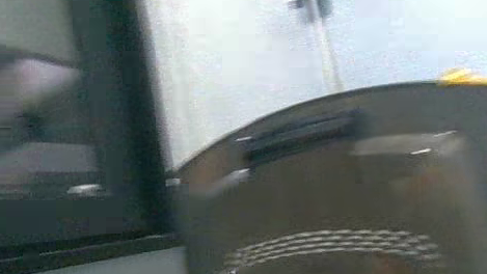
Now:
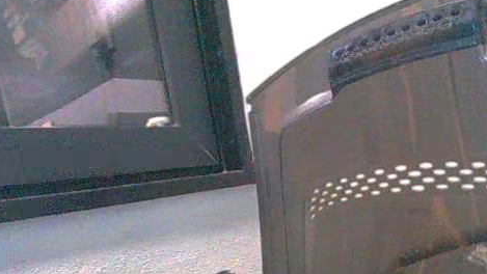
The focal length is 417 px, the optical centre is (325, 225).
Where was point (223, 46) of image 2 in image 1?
[146, 123]
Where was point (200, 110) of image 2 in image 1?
[123, 181]
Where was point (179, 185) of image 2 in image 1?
[102, 253]
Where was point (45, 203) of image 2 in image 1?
out of view
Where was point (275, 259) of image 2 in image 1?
out of view
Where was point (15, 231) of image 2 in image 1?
out of view
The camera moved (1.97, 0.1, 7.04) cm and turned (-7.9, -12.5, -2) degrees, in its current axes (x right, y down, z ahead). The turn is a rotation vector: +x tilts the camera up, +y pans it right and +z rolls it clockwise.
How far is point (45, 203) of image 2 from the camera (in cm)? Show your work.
Same point in image 1: out of view, so can't triangulate
Depth ≈ 46.8 cm
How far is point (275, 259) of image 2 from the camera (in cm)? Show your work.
Same point in image 1: out of view, so can't triangulate
Depth ≈ 50.2 cm
